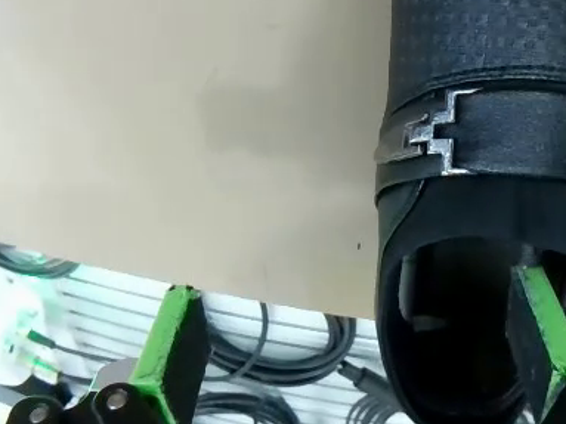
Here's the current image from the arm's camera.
What's the distance from my viewpoint to the shoe at (538,21) (millimeters)? 118 mm.
What's the depth of the silver zigzag ornament at (430,138) in this frame (millimeters)? 134 mm.
Ranking the spot at (349,127) and the spot at (483,28) by distance from the camera, which comes out farther? The spot at (349,127).
Find the distance between the spot at (225,148) and the camera. Answer in millimeters. 242 mm.
Depth of the spot at (14,361) from the viewer (millimeters)? 575 mm.
Is it the case that the spot at (272,371) is closer to the camera than the spot at (519,321)? Answer yes or no. No.
How far is the spot at (204,123) from where the picture was taken (millimeters)? 237 mm.
